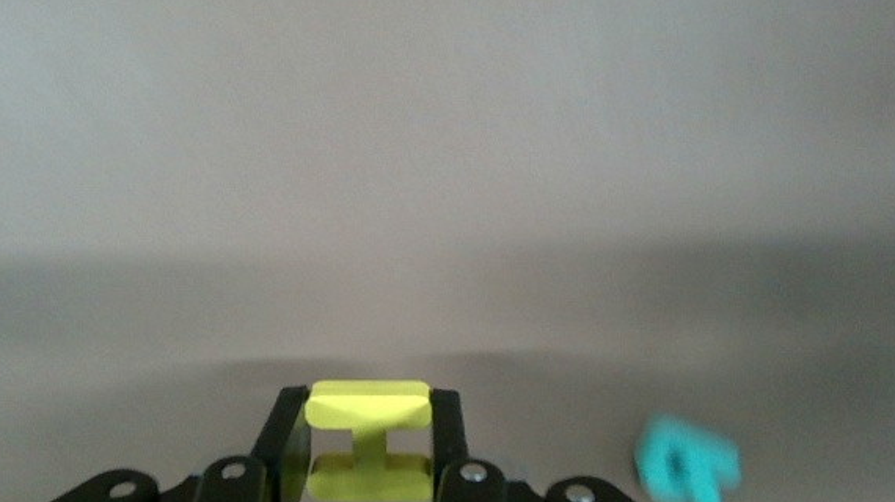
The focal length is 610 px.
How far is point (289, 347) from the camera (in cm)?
22.3
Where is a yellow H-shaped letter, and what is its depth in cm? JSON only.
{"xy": [365, 407], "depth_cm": 14.8}
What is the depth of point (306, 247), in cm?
22.0
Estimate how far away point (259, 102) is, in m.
0.216
